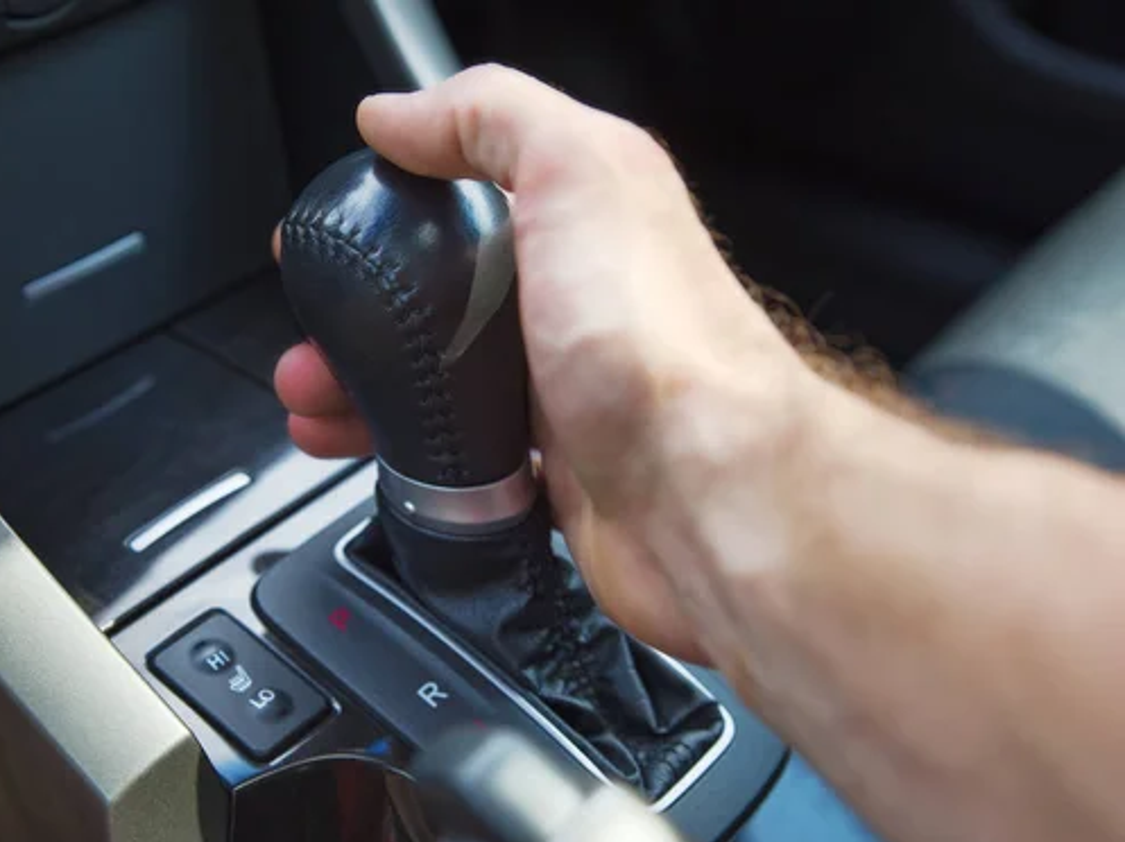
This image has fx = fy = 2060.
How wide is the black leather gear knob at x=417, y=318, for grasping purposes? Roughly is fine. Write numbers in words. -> Five centimetres
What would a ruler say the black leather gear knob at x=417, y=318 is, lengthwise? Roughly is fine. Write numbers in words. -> Nine centimetres
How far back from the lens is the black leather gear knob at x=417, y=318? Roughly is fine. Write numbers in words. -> Forty-eight centimetres
